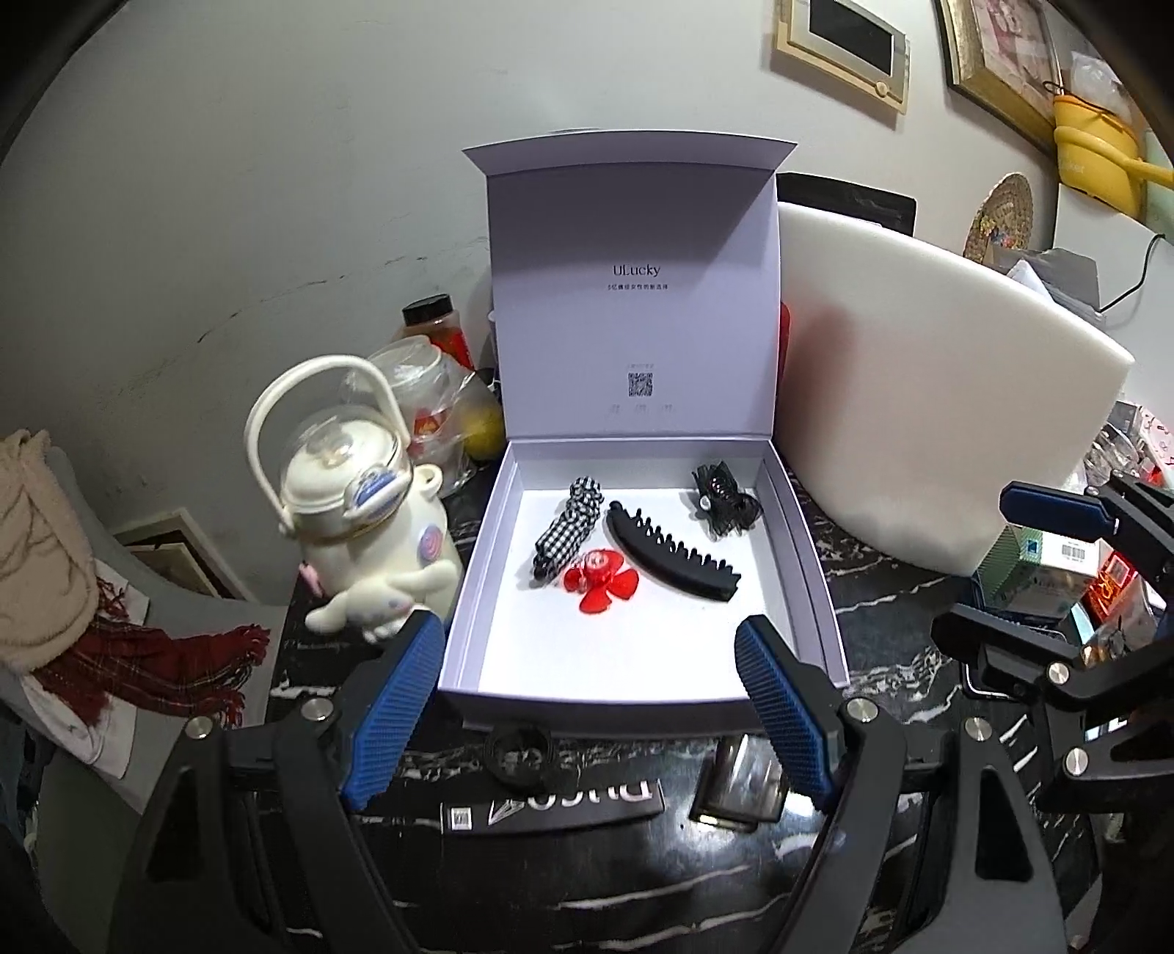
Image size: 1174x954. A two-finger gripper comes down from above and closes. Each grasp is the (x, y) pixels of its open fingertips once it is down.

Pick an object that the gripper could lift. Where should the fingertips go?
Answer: [[546, 862], [590, 770]]

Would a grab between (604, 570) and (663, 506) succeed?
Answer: No

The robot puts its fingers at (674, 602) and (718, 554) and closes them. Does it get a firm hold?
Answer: Yes

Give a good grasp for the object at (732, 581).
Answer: [[638, 577], [679, 538]]

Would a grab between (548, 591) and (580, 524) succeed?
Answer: No

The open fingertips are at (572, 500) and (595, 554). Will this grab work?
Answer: No

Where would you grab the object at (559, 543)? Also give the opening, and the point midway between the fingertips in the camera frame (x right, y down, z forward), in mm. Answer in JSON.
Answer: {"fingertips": [[522, 570], [606, 541]], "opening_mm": 68, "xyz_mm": [-15, 45, 338]}

